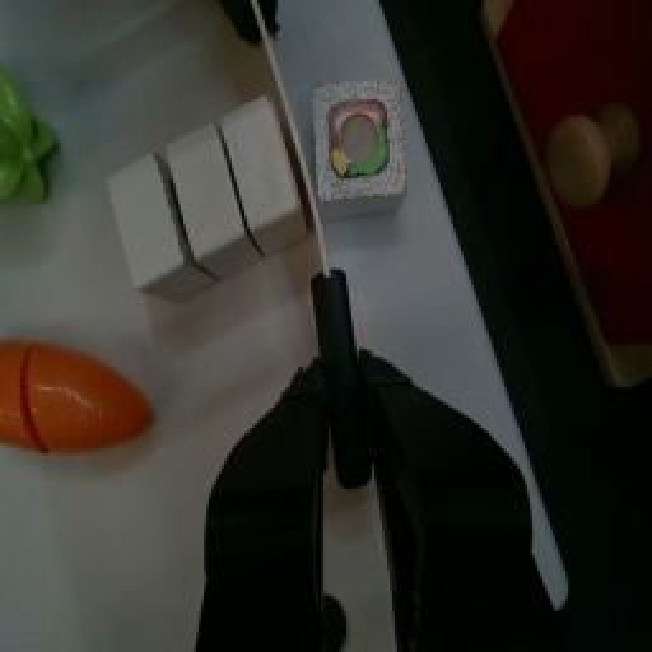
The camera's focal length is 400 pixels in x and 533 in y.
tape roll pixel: Tape roll not visible.
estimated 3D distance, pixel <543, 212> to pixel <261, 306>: 5.9 inches.
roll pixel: <205, 205>
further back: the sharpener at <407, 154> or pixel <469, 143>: Not in view.
